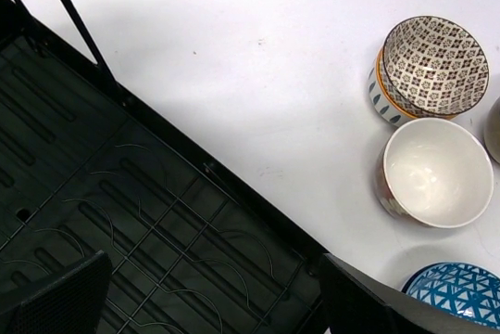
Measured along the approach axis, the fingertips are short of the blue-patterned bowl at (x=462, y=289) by 9.4 cm.
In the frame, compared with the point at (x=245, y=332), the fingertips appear higher.
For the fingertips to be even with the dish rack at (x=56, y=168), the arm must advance 18.7 cm.
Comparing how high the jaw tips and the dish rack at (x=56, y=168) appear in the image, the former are lower.
